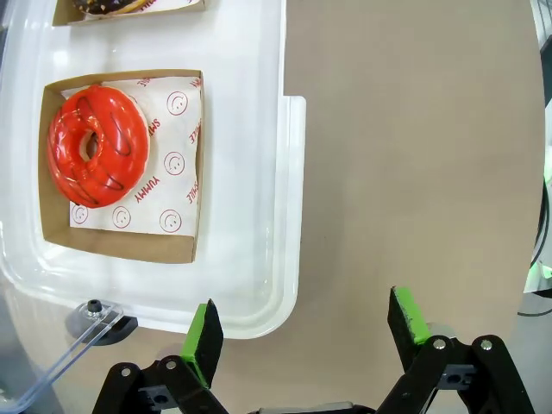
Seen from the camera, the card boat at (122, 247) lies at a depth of 220 mm.
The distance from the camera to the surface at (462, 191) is 230 mm.
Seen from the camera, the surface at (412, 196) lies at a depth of 232 mm.
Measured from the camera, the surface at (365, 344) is 258 mm away.
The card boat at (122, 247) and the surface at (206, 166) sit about 91 mm from each other.
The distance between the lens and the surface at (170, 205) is 231 mm.
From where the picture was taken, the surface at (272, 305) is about 225 mm away.
